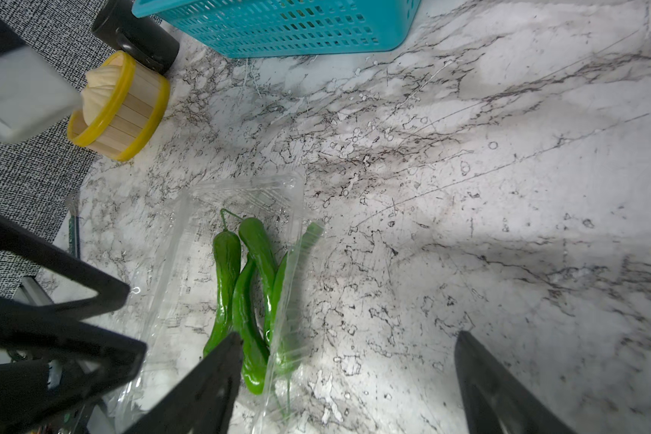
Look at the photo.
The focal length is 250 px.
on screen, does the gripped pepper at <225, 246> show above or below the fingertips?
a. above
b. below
a. above
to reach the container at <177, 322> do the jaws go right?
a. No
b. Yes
a. No
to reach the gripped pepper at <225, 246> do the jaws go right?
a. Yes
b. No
b. No
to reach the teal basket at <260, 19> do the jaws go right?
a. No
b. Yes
a. No
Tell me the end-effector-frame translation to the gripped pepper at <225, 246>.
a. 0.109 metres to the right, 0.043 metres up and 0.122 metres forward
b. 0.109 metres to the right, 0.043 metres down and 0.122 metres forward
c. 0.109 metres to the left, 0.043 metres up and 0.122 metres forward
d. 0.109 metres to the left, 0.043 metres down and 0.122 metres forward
d. 0.109 metres to the left, 0.043 metres down and 0.122 metres forward
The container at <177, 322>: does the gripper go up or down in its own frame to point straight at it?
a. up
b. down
b. down
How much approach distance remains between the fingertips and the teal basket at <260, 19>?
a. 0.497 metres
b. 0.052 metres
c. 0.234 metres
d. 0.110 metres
c. 0.234 metres
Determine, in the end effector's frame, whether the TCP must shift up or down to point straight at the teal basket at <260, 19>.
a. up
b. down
a. up
